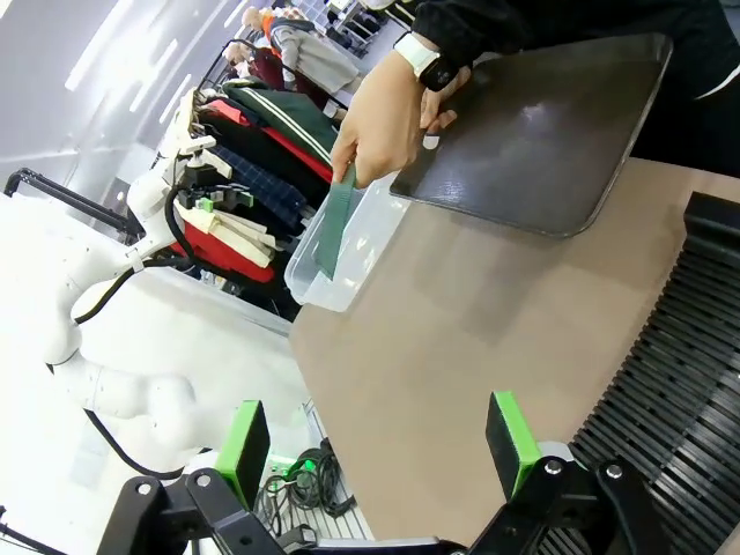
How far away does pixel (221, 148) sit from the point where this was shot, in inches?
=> Somewhere near 67.3 in.
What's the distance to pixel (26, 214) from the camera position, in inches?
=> It's roughly 59.0 in from the lens.
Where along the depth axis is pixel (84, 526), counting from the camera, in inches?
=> Roughly 78.8 in from the viewpoint.
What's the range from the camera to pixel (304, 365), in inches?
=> The depth is 35.8 in.
